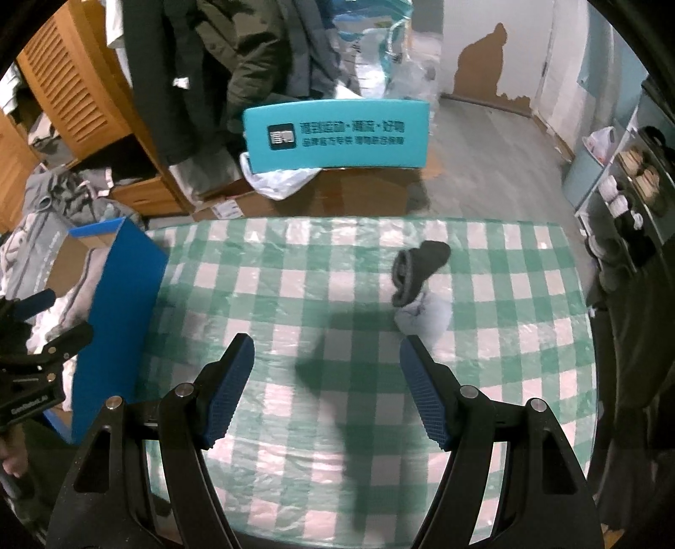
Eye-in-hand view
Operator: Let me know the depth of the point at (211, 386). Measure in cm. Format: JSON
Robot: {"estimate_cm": 7.5}
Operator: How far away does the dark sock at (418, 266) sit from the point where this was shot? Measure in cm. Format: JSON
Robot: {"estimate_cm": 26.0}
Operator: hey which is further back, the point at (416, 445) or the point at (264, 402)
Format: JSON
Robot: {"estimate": "point at (264, 402)"}
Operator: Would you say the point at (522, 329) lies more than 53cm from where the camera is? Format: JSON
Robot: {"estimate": false}
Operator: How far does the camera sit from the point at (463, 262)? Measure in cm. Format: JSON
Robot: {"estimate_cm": 29.8}
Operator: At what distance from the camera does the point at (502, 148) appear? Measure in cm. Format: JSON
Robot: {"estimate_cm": 91.7}
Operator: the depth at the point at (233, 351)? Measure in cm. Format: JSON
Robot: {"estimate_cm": 9.7}
